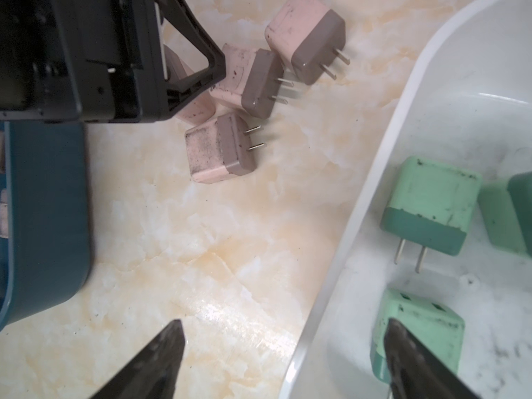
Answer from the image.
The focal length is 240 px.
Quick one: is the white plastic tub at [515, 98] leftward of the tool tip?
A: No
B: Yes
A
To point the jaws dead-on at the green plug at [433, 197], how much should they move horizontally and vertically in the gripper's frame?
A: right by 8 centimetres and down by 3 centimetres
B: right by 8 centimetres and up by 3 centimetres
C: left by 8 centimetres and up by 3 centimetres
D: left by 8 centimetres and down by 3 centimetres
B
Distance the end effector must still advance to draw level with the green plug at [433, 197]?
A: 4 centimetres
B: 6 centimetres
B
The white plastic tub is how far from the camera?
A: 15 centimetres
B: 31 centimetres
A
